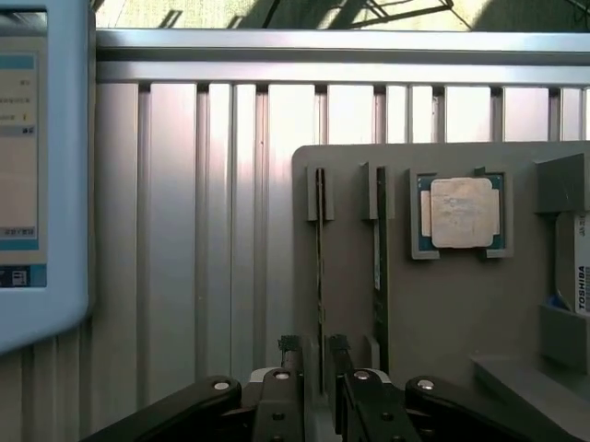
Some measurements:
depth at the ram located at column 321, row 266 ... 214 mm
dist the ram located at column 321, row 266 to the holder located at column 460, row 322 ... 104 mm
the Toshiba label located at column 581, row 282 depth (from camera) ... 209 mm
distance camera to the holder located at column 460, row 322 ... 237 mm
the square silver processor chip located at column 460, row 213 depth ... 223 mm
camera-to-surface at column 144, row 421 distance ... 80 mm
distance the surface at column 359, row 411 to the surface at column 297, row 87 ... 212 mm
